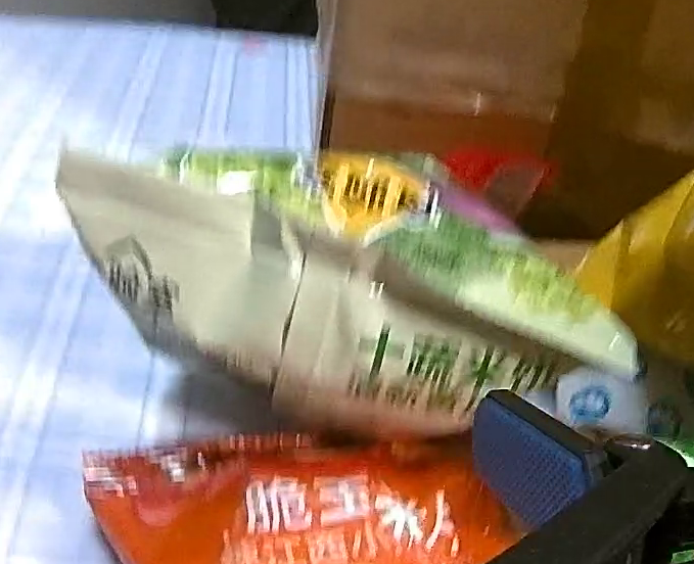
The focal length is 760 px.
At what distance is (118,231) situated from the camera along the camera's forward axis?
0.222 meters

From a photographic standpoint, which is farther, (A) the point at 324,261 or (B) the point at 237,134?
(B) the point at 237,134

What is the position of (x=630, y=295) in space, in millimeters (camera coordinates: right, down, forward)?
(104, 7, 266)

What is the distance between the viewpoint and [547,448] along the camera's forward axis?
0.113 meters

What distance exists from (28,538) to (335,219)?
14.9 cm

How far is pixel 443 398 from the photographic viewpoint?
22.2 centimetres

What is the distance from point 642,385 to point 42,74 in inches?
16.49

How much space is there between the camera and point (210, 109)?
1.543 feet

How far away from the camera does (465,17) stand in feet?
0.895

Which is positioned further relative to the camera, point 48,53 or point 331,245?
point 48,53

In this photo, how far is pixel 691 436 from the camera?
0.872 feet

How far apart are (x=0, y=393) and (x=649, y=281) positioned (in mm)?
248

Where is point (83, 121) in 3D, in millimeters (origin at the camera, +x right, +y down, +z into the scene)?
(-160, -98, 438)

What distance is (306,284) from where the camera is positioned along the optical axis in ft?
0.708

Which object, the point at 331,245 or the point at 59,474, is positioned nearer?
the point at 331,245

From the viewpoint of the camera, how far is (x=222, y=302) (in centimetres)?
22.2

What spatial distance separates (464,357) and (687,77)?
165 millimetres
